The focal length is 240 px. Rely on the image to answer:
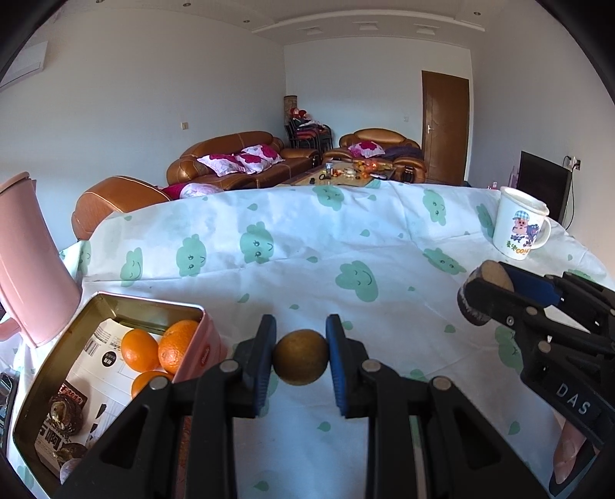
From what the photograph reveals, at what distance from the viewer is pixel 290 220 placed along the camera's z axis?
318 millimetres

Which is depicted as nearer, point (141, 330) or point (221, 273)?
point (141, 330)

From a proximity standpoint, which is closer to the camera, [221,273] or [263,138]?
[221,273]

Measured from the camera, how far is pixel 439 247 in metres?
0.300

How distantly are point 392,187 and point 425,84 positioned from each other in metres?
4.344

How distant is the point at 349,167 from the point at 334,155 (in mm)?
1231

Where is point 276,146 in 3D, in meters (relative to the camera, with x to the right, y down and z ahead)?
(-0.377, -1.830, 3.378)

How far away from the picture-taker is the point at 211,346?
0.154m

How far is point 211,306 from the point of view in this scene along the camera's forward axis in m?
0.228

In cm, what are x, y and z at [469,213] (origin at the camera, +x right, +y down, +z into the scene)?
(29.7, -8.8, 33.1)

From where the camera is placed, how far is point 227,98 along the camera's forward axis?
8.658ft

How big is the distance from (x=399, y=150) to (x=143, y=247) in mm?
3656

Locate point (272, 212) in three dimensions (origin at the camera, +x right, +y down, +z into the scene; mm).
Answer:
(-39, -69, 318)

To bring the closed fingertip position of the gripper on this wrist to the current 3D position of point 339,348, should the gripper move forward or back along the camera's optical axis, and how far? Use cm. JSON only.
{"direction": "back", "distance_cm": 4.0}

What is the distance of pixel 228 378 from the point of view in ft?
0.235

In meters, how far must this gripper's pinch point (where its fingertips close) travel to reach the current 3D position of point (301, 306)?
0.090

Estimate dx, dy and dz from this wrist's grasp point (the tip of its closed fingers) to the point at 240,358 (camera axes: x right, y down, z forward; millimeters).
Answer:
(-24, 4, -44)

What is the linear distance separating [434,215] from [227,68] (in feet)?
12.108

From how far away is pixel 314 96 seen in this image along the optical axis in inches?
143.46

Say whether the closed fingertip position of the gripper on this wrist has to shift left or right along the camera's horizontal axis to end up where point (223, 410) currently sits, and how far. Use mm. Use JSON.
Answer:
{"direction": "left", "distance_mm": 22}

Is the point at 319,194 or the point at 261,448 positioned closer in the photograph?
the point at 261,448

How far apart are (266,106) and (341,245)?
4141 millimetres

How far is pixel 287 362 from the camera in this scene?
0.316 feet

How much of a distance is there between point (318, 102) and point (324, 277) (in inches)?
180.92

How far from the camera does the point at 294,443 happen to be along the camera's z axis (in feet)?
0.379

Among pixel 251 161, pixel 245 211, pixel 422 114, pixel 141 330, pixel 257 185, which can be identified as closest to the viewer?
pixel 141 330

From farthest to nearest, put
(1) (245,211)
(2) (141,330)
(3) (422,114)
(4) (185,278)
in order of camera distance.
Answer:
(3) (422,114) → (1) (245,211) → (4) (185,278) → (2) (141,330)
